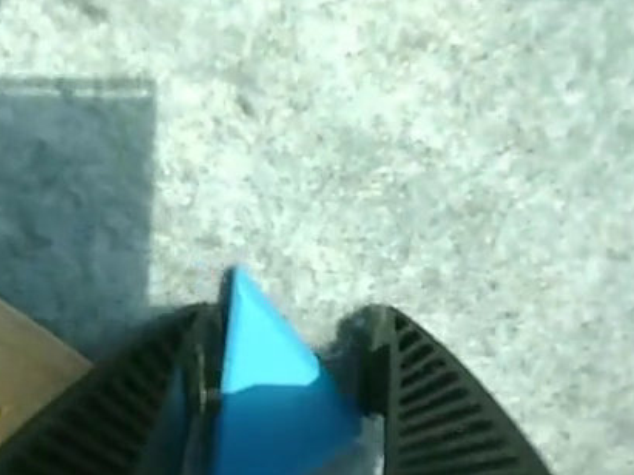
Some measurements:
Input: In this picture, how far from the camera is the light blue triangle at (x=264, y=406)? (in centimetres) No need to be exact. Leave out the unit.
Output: 11
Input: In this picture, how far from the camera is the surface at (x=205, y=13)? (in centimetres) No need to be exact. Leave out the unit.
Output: 10
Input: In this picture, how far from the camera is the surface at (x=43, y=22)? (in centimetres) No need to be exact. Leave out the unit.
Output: 10
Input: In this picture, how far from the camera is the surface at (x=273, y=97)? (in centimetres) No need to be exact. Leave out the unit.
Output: 11
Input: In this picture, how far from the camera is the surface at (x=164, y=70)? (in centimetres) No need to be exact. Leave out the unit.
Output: 10
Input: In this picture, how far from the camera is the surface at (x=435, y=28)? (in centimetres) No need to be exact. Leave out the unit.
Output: 11
